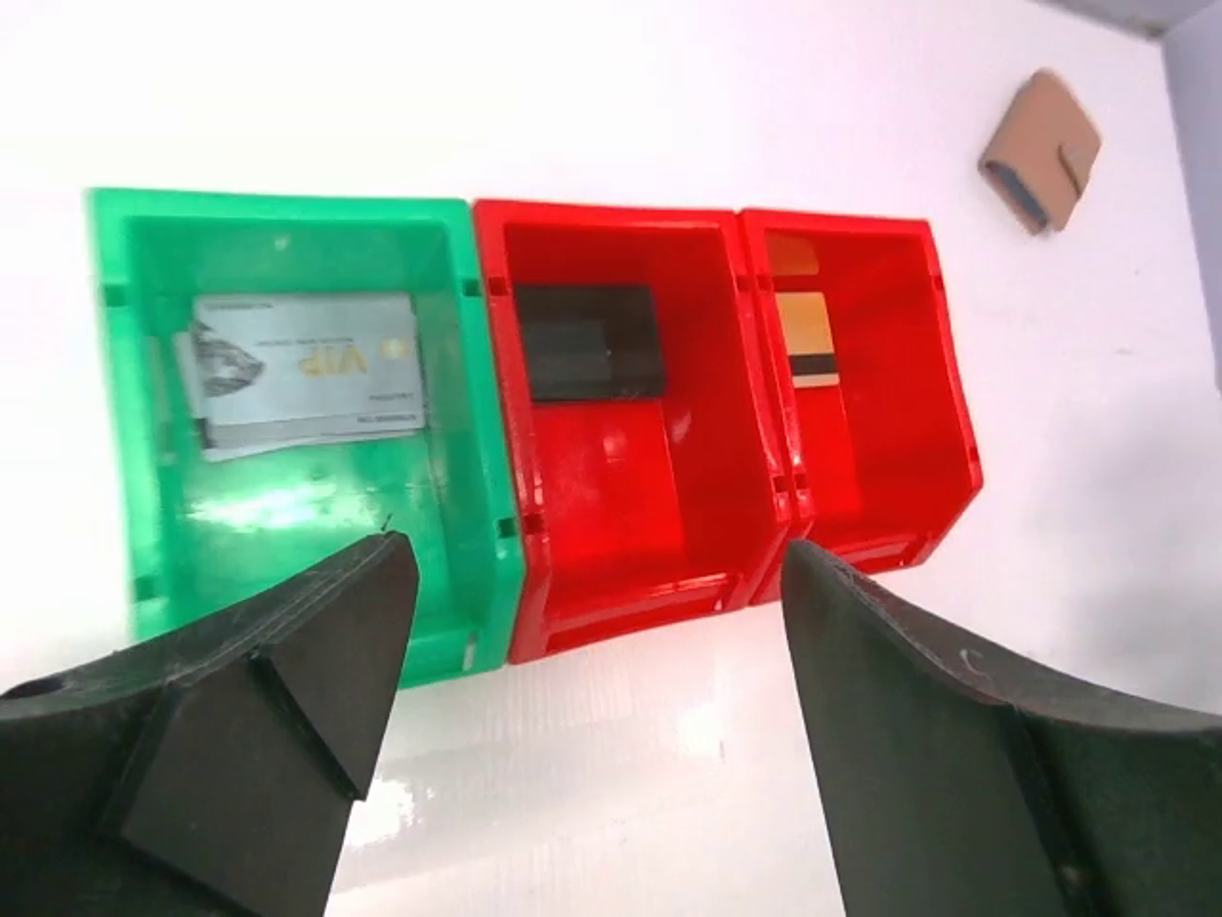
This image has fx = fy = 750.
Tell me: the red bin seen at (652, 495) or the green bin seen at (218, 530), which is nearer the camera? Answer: The green bin is nearer.
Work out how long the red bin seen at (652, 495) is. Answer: It measures roughly 0.179m.
